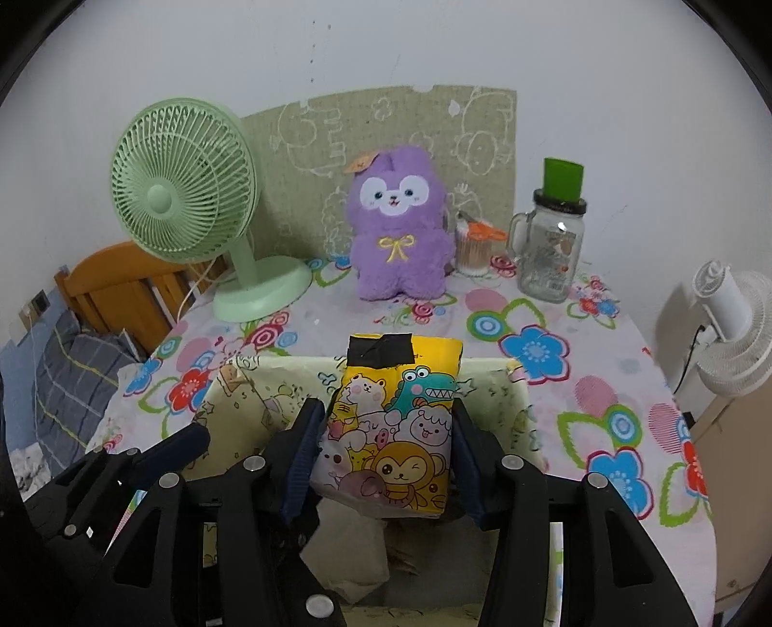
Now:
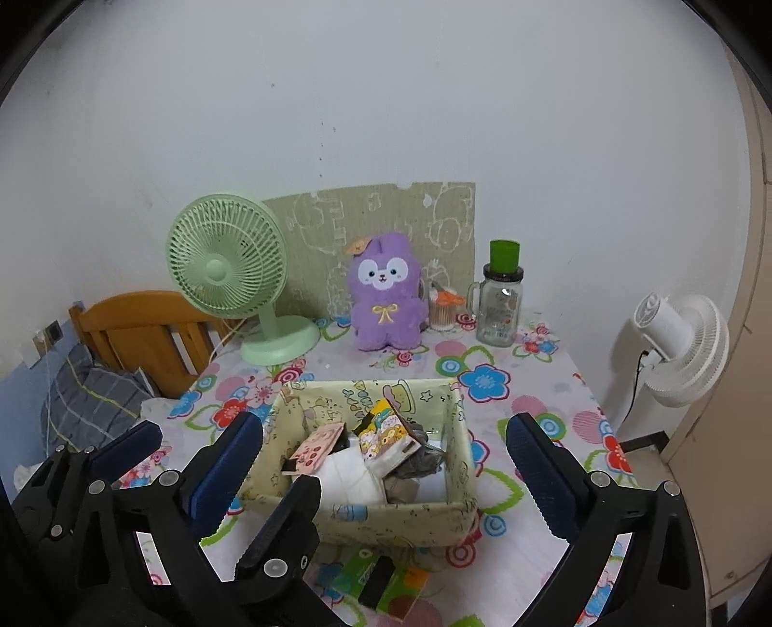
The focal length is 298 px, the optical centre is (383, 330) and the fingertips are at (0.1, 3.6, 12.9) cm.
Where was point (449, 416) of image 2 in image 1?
[509, 423]
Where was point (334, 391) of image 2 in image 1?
[306, 374]
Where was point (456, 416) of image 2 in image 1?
[527, 428]
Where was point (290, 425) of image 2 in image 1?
[240, 424]
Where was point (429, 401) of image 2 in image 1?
[469, 394]
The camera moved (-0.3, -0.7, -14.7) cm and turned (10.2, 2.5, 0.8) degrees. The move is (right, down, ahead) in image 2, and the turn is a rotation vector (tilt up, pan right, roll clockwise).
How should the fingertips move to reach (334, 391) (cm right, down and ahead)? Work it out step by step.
Match in image 1: (306, 374)
Lens distortion: small
Without the rotation = (306, 374) rotated by (-10.2, -2.5, -0.8) degrees = (289, 432)
Disparity in x = 289 - 334 = -45 px
Pixels from centre = 289 - 383 = -94 px
Depth = (focal length * move right - pixels from centre * move ahead) / disparity = (298 * (-0.3) - (-94) * (-14.7)) / (-45) = (-89.4 - 1381.8) / (-45) = -1471.2 / (-45) = 32.7 cm
Right of the camera: about -5.5 cm
Down from the camera: about 6.9 cm
Offset = (right, down, depth) - fingertips = (-5.5, 6.9, 32.7) - (0.1, 3.6, 12.9) = (-5.6, 3.3, 19.8) cm
Between the fingers? no
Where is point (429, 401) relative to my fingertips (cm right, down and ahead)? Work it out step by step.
Match in image 1: (469, 394)
Lens distortion: small
Without the rotation = (469, 394) rotated by (-10.2, -2.5, -0.8) degrees = (461, 450)
Disparity in y = 450 - 401 = 49 px
Pixels from centre = 450 - 330 = 120 px
Depth = (focal length * move down - pixels from centre * move ahead) / disparity = (298 * (-0.7) - 120 * (-14.7)) / 49 = (-208.6 - (-1764)) / 49 = 1555.4 / 49 = 31.7 cm
Right of the camera: about 5.0 cm
Down from the camera: about 7.7 cm
Offset = (right, down, depth) - fingertips = (5.0, 7.7, 31.7) - (0.1, 3.6, 12.9) = (4.9, 4.1, 18.8) cm
Between the fingers? no
